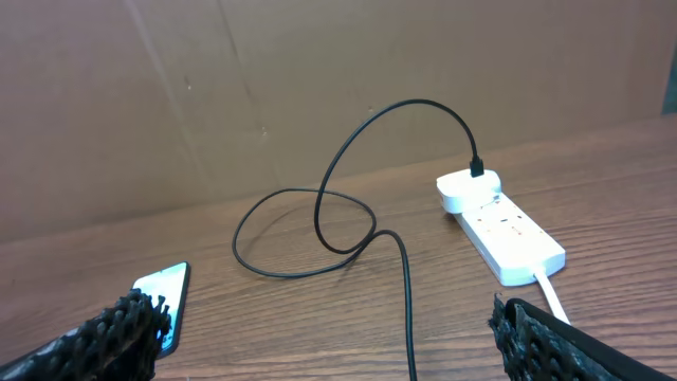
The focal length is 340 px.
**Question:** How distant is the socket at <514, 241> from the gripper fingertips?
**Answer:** Approx. 301 mm.

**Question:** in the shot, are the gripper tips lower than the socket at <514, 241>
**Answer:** Yes.

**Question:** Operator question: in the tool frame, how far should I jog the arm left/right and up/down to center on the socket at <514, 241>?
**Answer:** 176 mm right, 116 mm down.

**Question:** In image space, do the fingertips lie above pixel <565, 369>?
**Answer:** Yes.

